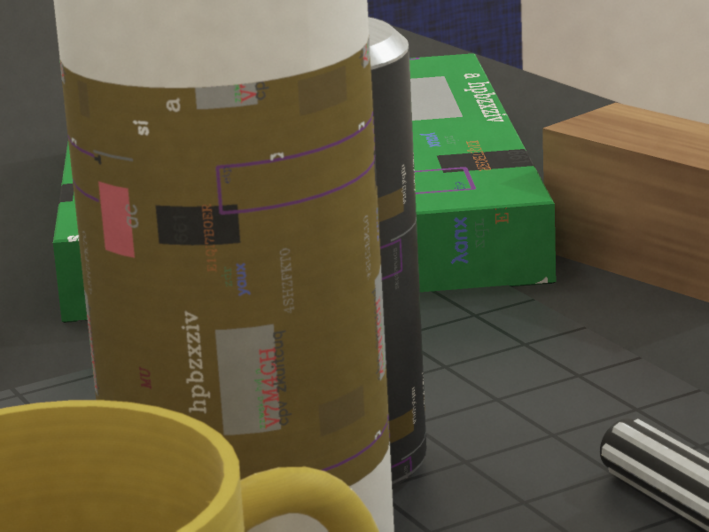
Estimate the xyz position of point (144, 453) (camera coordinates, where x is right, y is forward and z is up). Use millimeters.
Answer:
(-44, 439, -40)

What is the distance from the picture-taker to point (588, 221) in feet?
2.507

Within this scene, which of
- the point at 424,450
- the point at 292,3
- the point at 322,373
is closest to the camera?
the point at 292,3

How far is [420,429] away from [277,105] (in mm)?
160

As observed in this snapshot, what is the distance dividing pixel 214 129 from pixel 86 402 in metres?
0.075

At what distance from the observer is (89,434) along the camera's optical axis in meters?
0.441

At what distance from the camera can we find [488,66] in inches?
40.48

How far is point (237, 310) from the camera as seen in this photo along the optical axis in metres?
0.494

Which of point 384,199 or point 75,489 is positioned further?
point 384,199

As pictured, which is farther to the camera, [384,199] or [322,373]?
[384,199]

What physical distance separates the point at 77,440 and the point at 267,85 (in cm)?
9.5

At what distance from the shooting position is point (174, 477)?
1.431 ft

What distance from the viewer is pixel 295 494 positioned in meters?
0.431

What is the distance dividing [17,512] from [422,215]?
319 mm

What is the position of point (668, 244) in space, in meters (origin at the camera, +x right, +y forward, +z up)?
(0.112, 0.738, 0.008)

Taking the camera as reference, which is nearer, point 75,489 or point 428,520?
point 75,489

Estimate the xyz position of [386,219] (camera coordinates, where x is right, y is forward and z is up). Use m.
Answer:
(0.009, 0.575, 0.013)

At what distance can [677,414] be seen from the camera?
64.5 cm

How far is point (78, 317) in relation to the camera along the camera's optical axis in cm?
74.4

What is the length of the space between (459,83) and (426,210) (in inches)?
6.32

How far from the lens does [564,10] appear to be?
3.171m

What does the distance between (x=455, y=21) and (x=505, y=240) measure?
5.862 feet

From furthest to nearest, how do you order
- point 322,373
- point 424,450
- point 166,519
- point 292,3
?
point 424,450 > point 322,373 > point 292,3 > point 166,519
